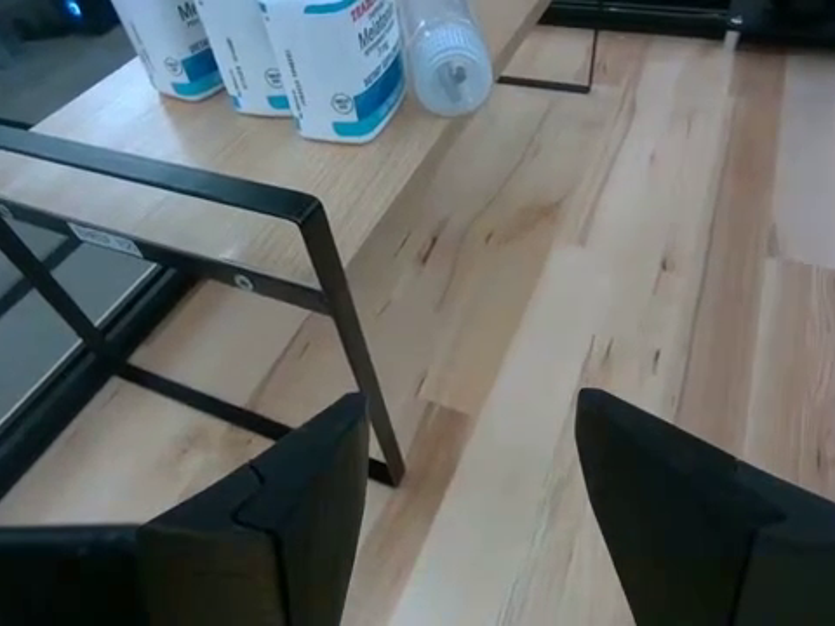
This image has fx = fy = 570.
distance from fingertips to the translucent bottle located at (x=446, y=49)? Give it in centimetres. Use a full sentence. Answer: Distance from the claw tips to the translucent bottle located at (x=446, y=49) is estimated at 16.4 cm.
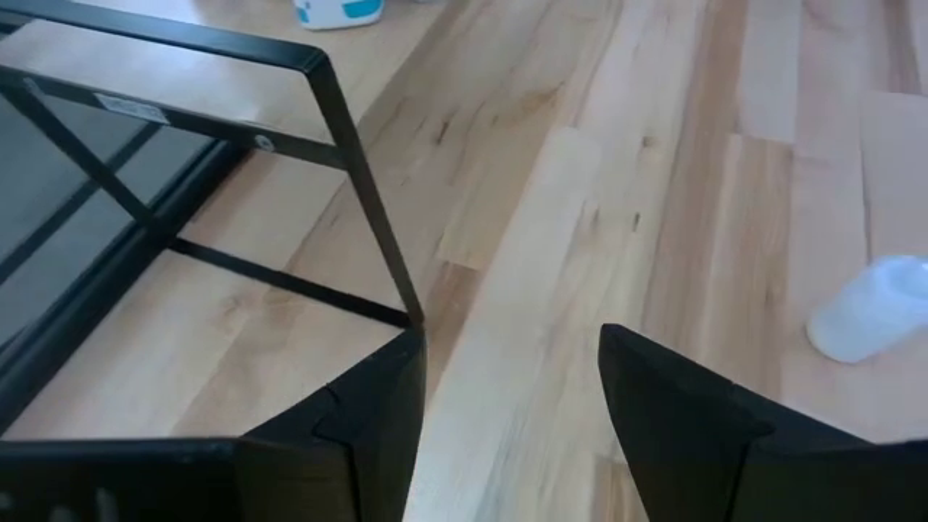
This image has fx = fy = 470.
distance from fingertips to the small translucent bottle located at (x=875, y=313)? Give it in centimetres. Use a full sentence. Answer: Distance from the claw tips to the small translucent bottle located at (x=875, y=313) is estimated at 20.9 cm.
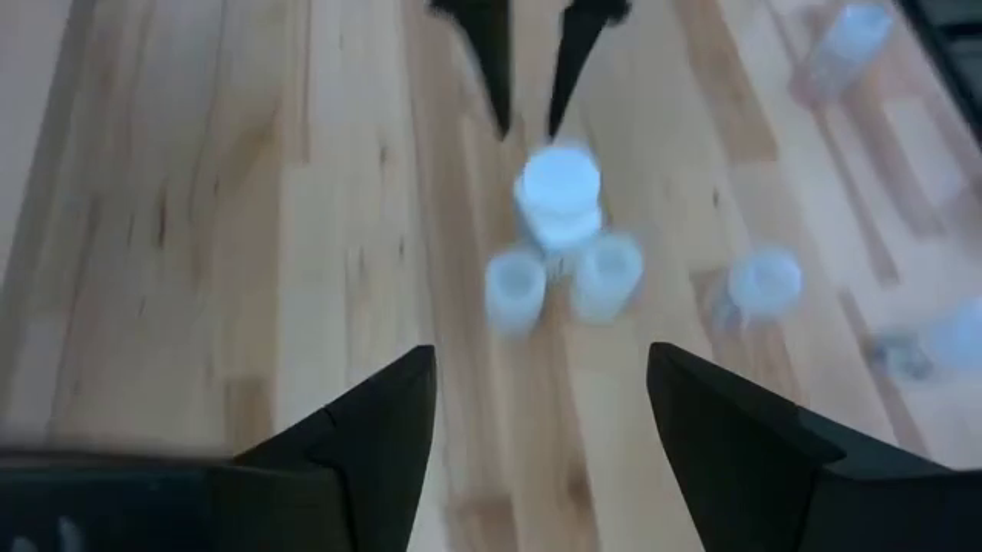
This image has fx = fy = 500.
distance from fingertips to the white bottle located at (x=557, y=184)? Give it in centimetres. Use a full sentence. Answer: Distance from the claw tips to the white bottle located at (x=557, y=184) is estimated at 15.4 cm.
